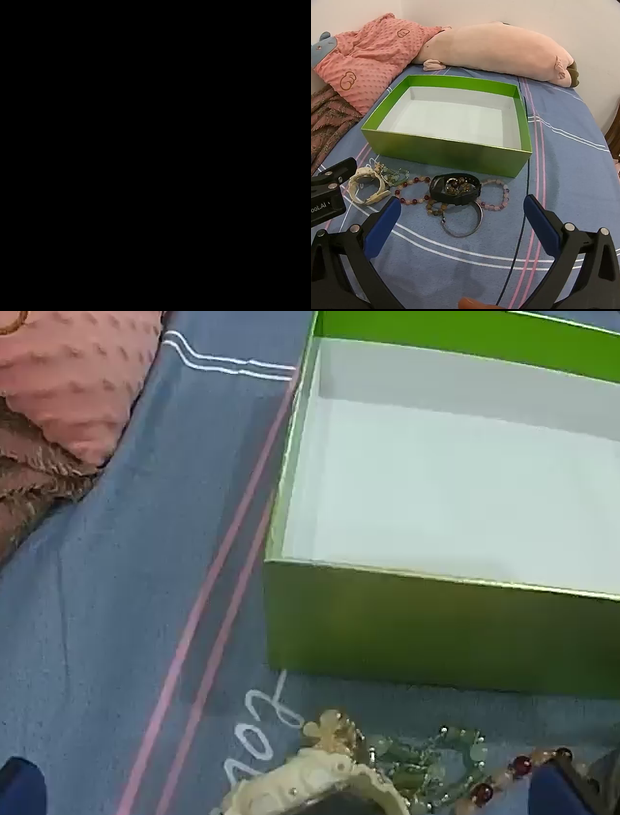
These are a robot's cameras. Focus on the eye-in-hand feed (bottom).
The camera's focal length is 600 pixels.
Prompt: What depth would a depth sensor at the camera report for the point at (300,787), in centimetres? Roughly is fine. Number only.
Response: 18

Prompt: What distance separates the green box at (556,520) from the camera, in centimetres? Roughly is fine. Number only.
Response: 31

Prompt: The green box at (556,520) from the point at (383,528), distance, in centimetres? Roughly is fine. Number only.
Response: 10

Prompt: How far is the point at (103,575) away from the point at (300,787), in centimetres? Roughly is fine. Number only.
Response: 15

